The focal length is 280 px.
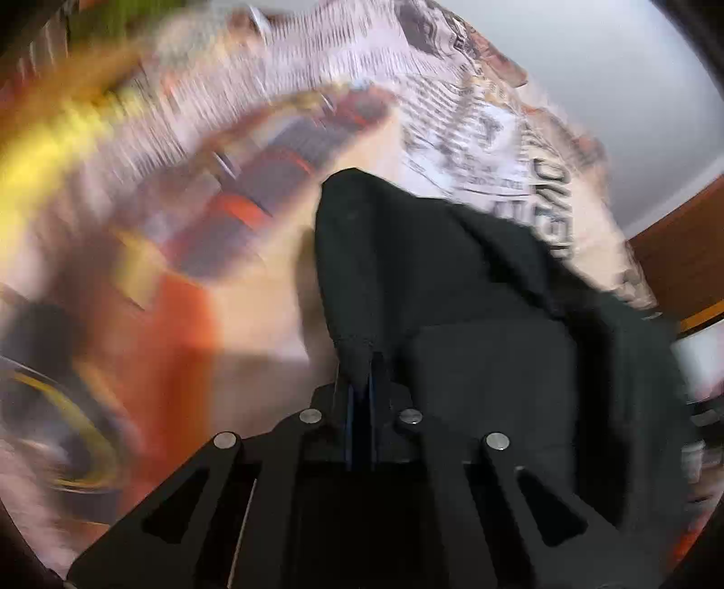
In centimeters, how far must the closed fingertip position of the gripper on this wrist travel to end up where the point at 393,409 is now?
4.9

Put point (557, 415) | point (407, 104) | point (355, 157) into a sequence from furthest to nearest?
point (407, 104)
point (355, 157)
point (557, 415)

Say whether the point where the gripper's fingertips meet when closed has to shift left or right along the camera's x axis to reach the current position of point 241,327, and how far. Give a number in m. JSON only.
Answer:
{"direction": "left", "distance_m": 0.067}

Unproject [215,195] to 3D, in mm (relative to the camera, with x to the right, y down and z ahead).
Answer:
(-103, -69, 166)

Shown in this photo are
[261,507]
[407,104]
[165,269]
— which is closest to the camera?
[261,507]

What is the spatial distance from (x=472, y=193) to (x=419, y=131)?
8.7cm

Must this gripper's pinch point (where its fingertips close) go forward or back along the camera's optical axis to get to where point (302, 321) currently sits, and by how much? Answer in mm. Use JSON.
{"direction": "forward", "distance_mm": 25}

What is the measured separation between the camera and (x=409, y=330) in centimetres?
13.6

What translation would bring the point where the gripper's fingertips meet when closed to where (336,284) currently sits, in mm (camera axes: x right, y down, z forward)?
(-12, -39, 2)

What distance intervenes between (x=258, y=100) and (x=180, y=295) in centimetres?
19.1

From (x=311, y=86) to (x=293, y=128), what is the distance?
0.231ft

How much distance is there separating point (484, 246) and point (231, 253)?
0.155 meters

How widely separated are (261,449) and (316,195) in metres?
0.164

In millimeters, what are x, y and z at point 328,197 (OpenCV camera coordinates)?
(-20, -56, 156)

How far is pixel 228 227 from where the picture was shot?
163mm

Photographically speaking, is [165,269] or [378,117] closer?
[165,269]

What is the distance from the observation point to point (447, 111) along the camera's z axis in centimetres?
23.8

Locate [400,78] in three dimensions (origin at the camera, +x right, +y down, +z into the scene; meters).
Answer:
(0.040, -0.227, 0.226)

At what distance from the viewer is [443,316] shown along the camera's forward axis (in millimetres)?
140

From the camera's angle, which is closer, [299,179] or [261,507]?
[261,507]

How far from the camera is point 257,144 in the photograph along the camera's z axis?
18.4cm

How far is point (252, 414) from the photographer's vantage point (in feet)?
0.424

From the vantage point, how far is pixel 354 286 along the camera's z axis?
0.134 meters

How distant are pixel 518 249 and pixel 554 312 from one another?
1.84 inches

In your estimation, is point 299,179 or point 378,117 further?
point 378,117

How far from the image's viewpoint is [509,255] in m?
0.148

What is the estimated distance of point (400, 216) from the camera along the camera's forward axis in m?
0.152
